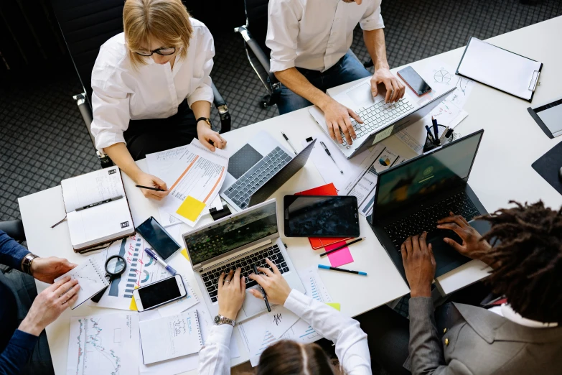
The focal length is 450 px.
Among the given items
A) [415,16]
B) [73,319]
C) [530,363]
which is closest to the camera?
[530,363]

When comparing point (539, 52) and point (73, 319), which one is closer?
point (73, 319)

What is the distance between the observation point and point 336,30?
80.4 inches

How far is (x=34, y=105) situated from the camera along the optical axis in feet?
9.16

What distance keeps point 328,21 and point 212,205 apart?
0.97m

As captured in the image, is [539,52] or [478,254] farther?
[539,52]

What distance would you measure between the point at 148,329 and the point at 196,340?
0.53 feet

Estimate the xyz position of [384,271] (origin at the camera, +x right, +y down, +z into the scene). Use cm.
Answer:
(37, 30, 161)

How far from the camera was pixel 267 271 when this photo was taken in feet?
5.09

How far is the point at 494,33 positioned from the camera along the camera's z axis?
3.18 m

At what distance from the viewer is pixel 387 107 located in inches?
75.0

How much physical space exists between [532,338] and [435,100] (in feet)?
2.85

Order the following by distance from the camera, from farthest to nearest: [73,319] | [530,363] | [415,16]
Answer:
[415,16]
[73,319]
[530,363]

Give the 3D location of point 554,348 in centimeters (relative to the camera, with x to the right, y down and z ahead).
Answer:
(75, 44, 124)

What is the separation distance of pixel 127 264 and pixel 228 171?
1.66ft

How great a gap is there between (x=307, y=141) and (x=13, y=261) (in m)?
1.16

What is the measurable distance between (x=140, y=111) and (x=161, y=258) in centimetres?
68

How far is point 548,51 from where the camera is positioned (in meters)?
2.11

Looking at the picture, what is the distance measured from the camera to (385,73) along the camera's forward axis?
195 cm

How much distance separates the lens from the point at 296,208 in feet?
5.57

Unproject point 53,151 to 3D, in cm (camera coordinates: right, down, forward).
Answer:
(-134, -21, 267)

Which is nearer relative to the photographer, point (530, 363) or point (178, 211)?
point (530, 363)

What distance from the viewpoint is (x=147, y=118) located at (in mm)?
2025
